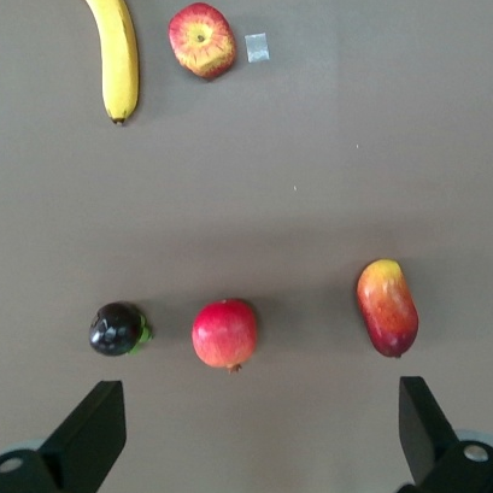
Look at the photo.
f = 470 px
the apple located at <201, 40> offset from gripper (L/R) = Left 9 cm.
the small pale scrap located at <256, 47> offset from the jaw tips along pointing direction = 39 cm.
pre-approach TCP alignment for the small pale scrap located at <256, 47> = Left 3 cm and up 22 cm.
